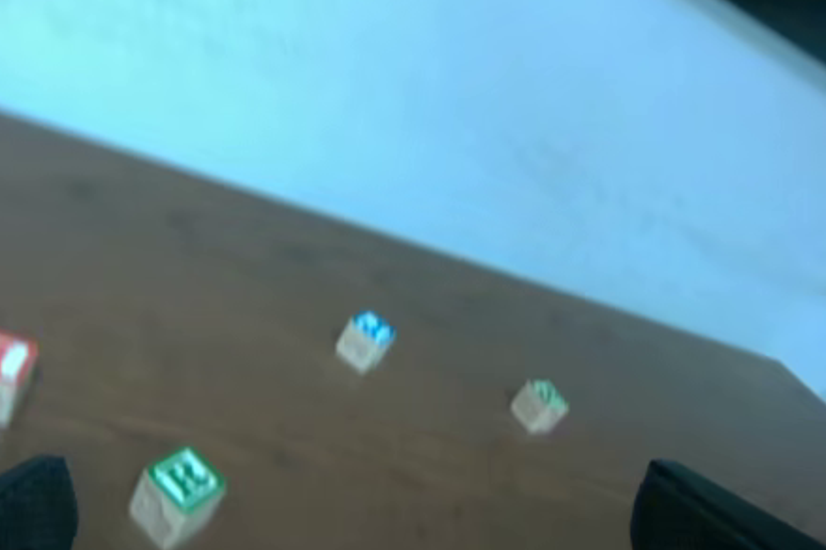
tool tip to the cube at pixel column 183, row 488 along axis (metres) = 0.142
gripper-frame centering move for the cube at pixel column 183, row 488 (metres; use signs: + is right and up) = [-0.077, -0.145]
